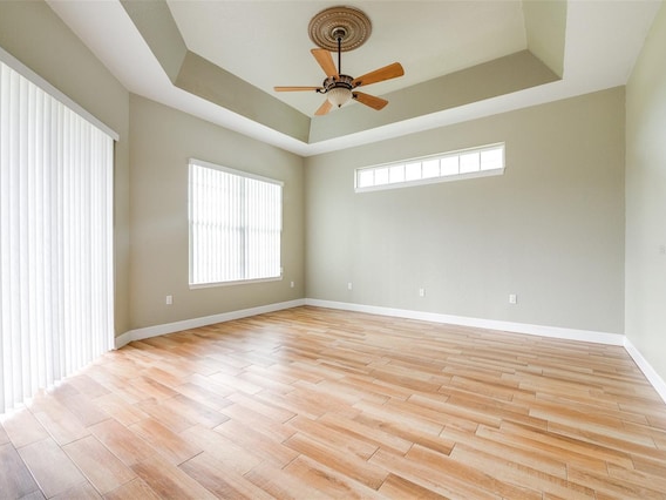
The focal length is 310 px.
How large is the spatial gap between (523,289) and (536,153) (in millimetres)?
1773

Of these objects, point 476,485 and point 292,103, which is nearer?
point 476,485

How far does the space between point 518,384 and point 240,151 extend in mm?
4694

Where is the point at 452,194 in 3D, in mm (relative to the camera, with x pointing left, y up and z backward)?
(-1754, 826, -4658)

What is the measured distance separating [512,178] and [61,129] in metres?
4.95

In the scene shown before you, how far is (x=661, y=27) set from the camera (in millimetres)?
2465

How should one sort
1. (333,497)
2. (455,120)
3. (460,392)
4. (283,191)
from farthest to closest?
1. (283,191)
2. (455,120)
3. (460,392)
4. (333,497)

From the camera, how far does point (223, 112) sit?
4.23 meters

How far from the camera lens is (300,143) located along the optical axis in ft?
18.0

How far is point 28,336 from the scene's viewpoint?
2143 mm

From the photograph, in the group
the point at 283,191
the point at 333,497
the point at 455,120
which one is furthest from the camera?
the point at 283,191

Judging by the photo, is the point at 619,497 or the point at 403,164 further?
the point at 403,164

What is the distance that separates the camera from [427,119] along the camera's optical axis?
447cm

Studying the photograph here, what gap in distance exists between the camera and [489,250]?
4.39m

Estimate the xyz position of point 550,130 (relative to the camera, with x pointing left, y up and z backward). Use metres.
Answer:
(-2.74, 1.50, -4.00)

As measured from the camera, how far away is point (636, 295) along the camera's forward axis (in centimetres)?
321

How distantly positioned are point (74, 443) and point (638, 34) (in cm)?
519

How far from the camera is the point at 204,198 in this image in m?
4.48

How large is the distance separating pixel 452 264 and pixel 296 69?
135 inches

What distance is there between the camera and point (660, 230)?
2.52m

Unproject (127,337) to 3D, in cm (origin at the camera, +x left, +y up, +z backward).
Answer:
(240, -101, -356)

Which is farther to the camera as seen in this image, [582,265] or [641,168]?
[582,265]

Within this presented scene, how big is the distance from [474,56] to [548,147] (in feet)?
4.84
